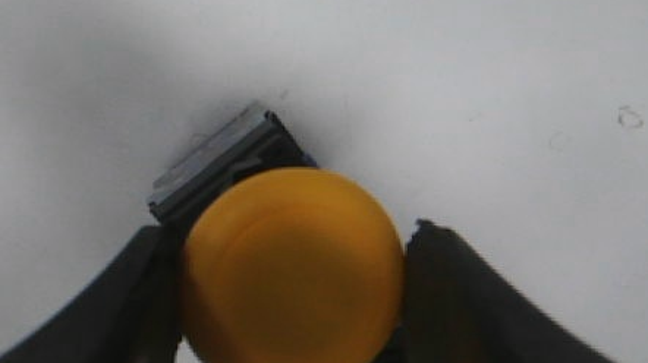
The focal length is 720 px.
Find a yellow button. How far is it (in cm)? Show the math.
Pixel: (295, 258)
Endpoints: (182, 283), (402, 283)
Size in the image = 402 − 182 = 220 px
Real size ≈ 3.7 cm
Distance from the camera = focal length × real size ÷ size in the image = 720 × 3.7 ÷ 220 = 12.1 cm
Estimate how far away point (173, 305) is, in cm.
12.0
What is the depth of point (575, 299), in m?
0.219
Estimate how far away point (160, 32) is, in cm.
18.4
